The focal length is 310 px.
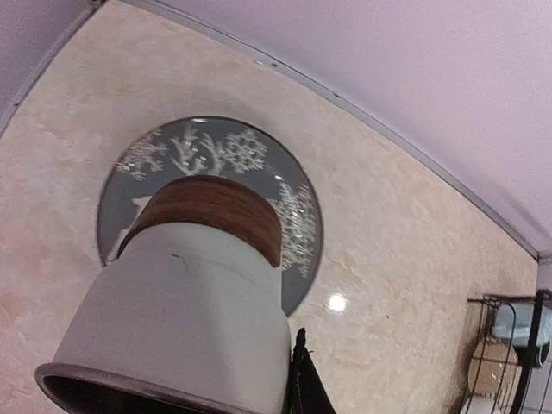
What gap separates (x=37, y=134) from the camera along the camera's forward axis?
0.835 ft

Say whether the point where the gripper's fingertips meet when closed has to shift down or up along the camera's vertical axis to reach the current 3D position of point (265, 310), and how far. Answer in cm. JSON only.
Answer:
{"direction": "up", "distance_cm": 2.2}

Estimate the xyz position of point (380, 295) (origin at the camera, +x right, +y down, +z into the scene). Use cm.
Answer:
(13.9, 11.7, 38.1)

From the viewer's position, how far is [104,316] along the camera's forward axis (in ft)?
0.20

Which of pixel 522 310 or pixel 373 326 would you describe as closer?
pixel 373 326

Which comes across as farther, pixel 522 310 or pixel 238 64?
pixel 522 310

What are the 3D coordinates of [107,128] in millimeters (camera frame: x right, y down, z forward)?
(-184, -85, 288)

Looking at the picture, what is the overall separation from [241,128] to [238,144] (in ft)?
0.05

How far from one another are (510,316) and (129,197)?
2.003ft

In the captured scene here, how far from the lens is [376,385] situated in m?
0.35

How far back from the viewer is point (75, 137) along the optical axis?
10.72 inches

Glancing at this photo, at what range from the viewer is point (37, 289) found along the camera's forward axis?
0.757 ft

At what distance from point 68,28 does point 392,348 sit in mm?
628

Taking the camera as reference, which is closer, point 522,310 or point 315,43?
point 315,43

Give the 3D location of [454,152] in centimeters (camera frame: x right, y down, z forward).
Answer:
(30.5, -9.5, 45.5)

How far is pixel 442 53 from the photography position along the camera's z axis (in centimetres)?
30.0

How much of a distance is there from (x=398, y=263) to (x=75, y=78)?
1.590ft

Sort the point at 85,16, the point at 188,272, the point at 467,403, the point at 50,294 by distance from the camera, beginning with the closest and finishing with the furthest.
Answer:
1. the point at 188,272
2. the point at 50,294
3. the point at 85,16
4. the point at 467,403

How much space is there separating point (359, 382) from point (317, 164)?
292 mm

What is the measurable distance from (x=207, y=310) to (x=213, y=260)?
0.054 feet

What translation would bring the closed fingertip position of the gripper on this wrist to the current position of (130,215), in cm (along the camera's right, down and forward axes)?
(-12.8, -4.4, 15.0)

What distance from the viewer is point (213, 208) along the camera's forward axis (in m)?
0.10

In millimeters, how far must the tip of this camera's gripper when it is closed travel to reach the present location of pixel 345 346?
294

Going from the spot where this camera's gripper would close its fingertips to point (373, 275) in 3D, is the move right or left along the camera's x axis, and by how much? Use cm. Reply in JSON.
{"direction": "right", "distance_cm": 12.5}

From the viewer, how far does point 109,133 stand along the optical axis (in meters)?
0.29

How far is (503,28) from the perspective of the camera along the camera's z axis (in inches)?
8.94

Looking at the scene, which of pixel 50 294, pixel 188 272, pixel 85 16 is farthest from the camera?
pixel 85 16
